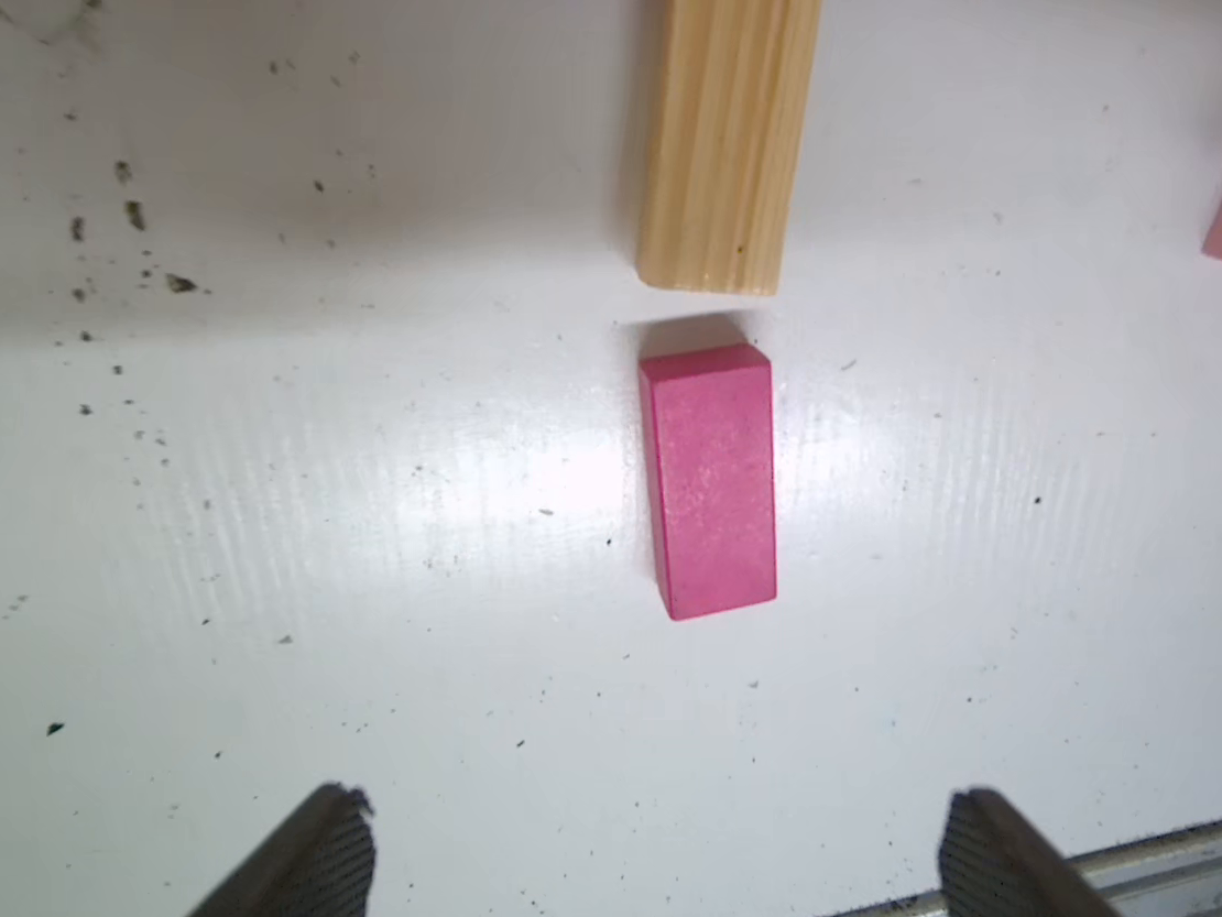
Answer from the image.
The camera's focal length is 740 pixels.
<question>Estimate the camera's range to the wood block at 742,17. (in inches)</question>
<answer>5.5 in</answer>
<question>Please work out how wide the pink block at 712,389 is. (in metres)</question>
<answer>0.029 m</answer>
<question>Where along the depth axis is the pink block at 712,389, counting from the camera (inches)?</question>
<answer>6.4 in</answer>
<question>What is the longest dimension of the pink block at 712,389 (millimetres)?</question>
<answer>61 mm</answer>
